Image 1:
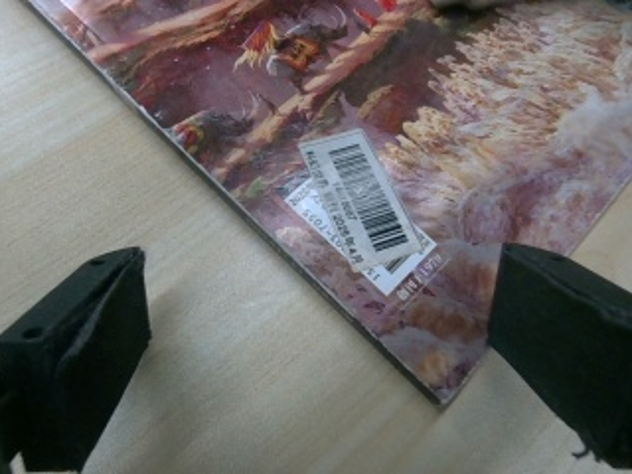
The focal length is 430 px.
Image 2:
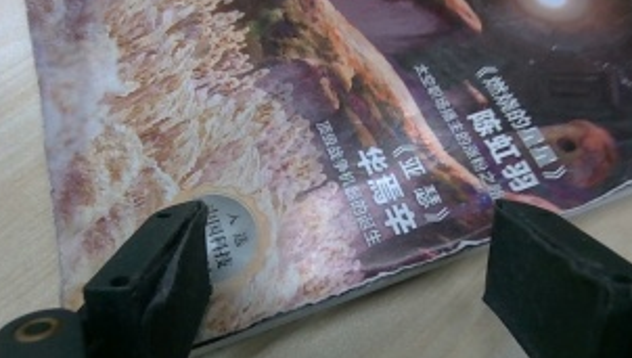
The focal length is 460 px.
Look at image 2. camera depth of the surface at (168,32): 139 millimetres.
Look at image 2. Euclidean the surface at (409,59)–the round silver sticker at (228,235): 74 millimetres.
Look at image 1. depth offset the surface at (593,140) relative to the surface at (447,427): 32 millimetres.
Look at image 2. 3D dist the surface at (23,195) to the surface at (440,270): 115 millimetres.
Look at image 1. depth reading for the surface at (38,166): 117 millimetres.
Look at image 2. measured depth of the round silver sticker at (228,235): 102 millimetres.
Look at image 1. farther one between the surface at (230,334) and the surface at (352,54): The surface at (352,54).
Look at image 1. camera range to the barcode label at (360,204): 114 millimetres.
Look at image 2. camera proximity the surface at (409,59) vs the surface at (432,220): The surface at (432,220).
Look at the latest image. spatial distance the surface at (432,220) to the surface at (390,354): 34 millimetres.
